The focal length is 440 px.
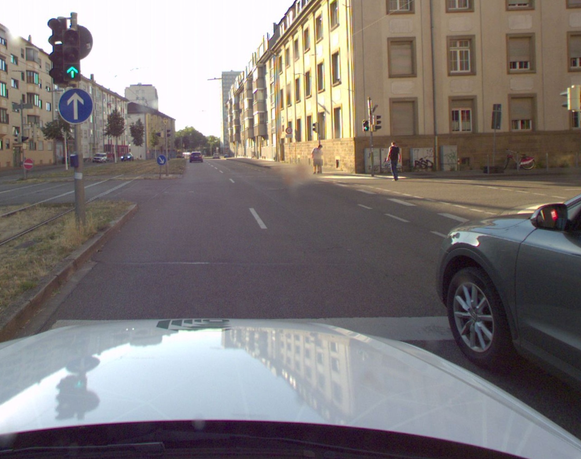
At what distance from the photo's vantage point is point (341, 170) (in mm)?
28188

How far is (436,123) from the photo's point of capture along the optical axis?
2663cm

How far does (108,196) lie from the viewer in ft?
45.5

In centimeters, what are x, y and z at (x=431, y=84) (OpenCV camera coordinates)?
(763, -805, 2629)

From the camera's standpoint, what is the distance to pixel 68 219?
8863 millimetres

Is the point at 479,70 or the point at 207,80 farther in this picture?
the point at 207,80

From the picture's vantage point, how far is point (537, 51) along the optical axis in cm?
2725

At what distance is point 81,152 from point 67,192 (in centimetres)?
6473

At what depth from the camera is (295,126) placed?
3884 centimetres

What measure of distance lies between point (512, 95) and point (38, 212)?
1025 inches

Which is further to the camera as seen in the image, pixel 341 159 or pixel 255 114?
pixel 255 114

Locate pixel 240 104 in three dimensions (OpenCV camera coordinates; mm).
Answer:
(-8717, -21391, 75823)

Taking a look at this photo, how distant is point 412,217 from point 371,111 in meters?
14.7

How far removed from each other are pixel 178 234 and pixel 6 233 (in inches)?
130

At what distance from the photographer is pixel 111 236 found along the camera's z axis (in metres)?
7.48

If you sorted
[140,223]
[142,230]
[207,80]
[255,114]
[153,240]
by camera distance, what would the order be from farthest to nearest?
[255,114]
[207,80]
[140,223]
[142,230]
[153,240]

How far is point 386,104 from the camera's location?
1026 inches

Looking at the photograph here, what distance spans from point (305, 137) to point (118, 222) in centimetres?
2877

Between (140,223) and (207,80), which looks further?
(207,80)

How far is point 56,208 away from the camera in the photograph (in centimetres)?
1094

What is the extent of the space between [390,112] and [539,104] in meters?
8.17

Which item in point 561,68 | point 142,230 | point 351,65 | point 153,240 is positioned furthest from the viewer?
point 561,68

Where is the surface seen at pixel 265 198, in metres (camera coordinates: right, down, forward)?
(-0.82, -0.95, 13.95)
